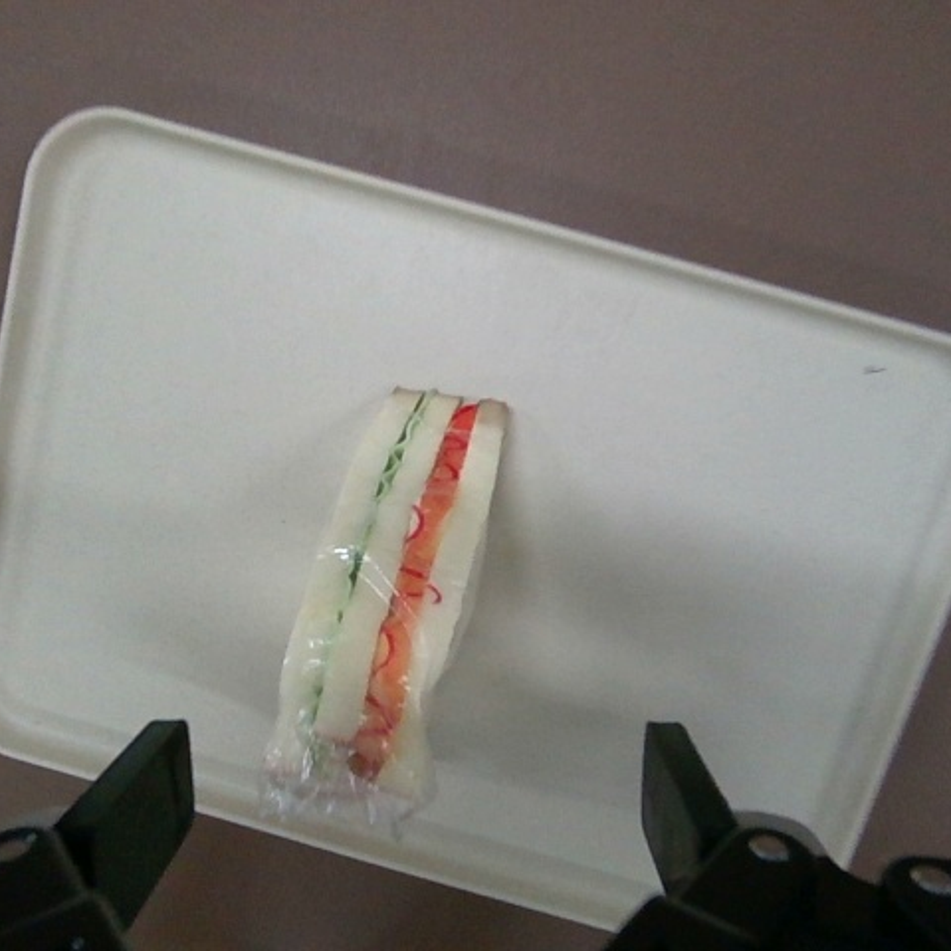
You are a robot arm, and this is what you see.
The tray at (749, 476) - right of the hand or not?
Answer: yes
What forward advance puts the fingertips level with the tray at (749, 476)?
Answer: approx. 13.2cm
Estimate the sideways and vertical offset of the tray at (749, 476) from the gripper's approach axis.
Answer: right 11.4cm, then up 3.4cm
